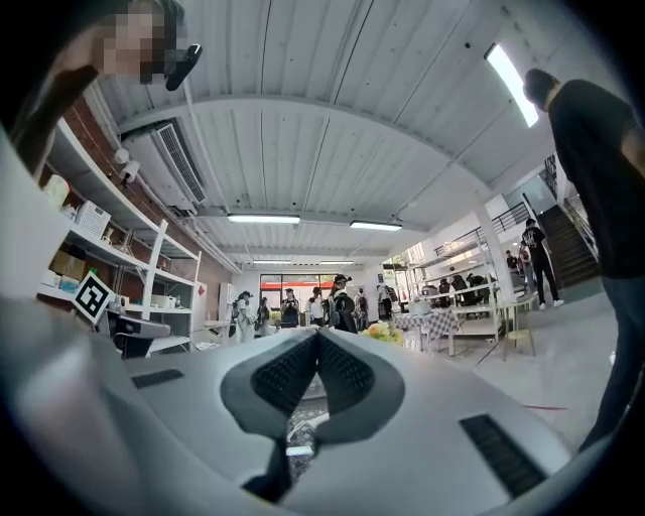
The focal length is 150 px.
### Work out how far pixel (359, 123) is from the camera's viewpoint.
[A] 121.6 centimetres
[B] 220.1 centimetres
A

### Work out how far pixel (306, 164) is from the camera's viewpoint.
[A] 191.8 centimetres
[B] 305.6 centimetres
A

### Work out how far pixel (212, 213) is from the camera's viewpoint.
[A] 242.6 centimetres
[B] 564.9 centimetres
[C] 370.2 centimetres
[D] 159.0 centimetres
A

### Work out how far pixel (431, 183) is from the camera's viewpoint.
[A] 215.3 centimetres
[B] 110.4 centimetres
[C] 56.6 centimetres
A

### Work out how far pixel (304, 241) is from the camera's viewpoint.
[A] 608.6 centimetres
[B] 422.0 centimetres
B

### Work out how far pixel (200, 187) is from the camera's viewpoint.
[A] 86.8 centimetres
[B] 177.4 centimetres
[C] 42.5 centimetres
B

